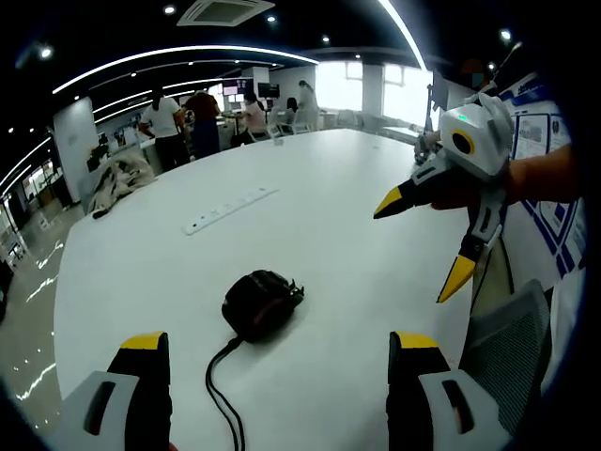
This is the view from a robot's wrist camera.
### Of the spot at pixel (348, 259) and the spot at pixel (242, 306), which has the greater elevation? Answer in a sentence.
The spot at pixel (242, 306) is higher.

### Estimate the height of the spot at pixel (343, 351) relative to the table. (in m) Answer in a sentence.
It's 0.000 metres up.

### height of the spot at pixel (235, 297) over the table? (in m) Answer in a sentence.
Its height is 0.078 metres.

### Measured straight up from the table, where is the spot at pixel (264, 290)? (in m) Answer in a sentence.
It's 0.082 metres up.

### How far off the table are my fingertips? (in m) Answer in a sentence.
I'd estimate 0.137 metres.

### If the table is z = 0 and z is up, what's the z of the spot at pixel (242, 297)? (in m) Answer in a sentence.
Its height is 0.080 metres.

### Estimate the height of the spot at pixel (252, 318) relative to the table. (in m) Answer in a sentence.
It's 0.064 metres up.

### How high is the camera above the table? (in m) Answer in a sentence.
It's 0.256 metres up.

